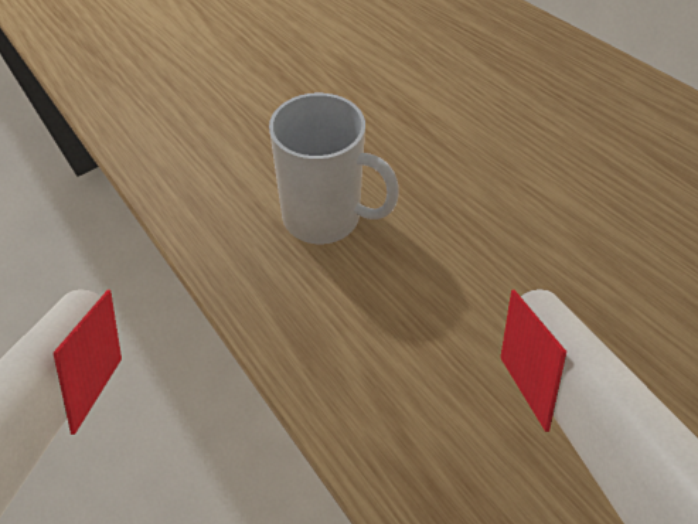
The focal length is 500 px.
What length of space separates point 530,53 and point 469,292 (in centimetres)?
37.0

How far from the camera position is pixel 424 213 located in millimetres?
488

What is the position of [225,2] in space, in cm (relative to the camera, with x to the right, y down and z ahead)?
(-17.7, -37.3, 69.0)

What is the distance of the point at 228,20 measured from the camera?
66.5cm

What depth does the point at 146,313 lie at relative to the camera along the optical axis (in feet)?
4.611

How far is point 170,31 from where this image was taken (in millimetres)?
649

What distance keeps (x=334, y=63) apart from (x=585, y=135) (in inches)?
12.00

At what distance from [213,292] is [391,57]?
1.263ft

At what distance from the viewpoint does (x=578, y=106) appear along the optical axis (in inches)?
22.73

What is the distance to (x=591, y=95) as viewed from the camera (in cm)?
58.9

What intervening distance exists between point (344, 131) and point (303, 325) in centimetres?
17.3

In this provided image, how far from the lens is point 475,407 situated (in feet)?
1.272

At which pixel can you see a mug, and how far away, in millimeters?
[324, 180], 392 millimeters

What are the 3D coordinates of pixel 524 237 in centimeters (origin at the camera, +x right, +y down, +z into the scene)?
(16.4, -2.3, 47.5)

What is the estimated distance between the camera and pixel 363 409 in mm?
384
